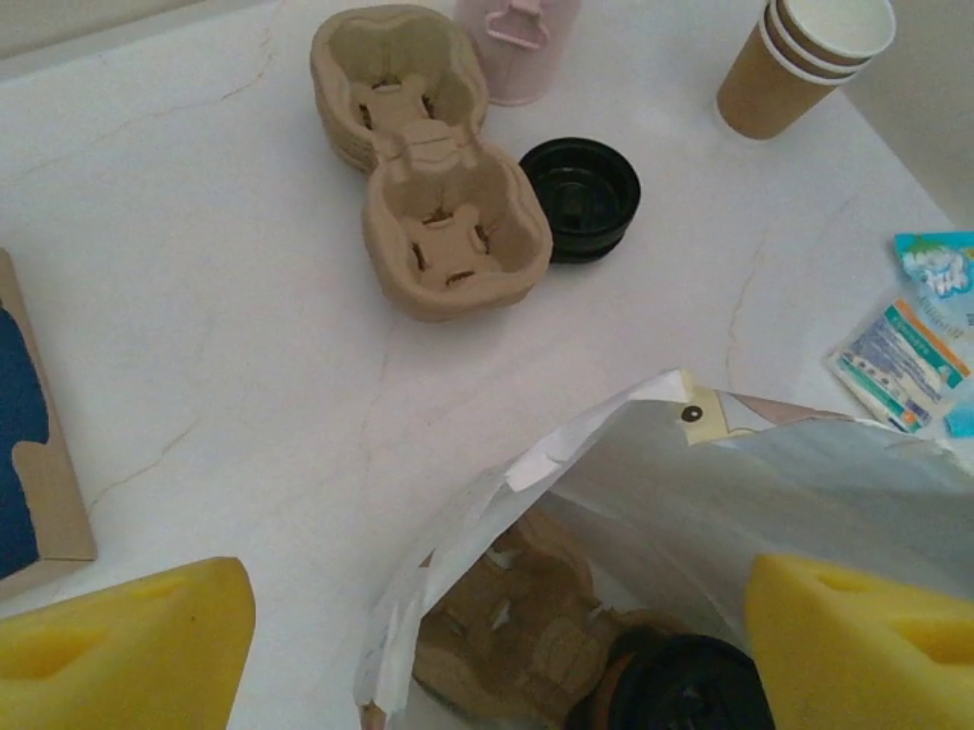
Q1. How far is the black lid at (586,186) beyond where the jaws currently end, along the gripper axis?
A1. Approximately 38.8 centimeters.

Q2. To get my fingers lined up with the black lid at (586,186), which way and how far do I move sideways?
A2. Right: 6.9 centimeters.

